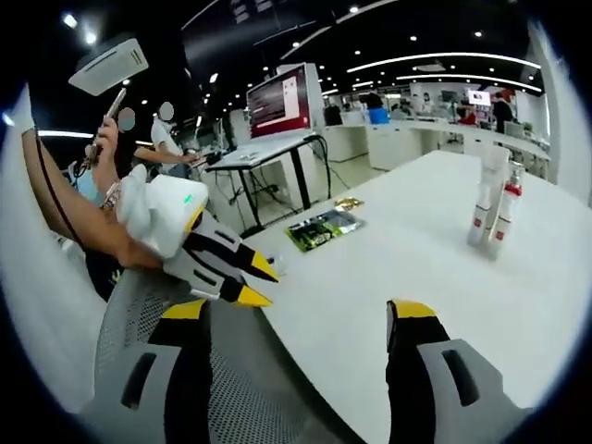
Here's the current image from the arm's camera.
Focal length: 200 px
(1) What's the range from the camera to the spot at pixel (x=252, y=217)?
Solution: 73.6 in
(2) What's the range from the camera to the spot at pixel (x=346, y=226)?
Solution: 16.9 in
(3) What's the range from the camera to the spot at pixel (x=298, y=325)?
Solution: 9.5 in
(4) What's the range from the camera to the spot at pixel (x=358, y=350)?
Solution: 7.4 in
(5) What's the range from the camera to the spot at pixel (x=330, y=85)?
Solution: 184.9 in
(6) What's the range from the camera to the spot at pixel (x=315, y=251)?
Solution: 14.9 in
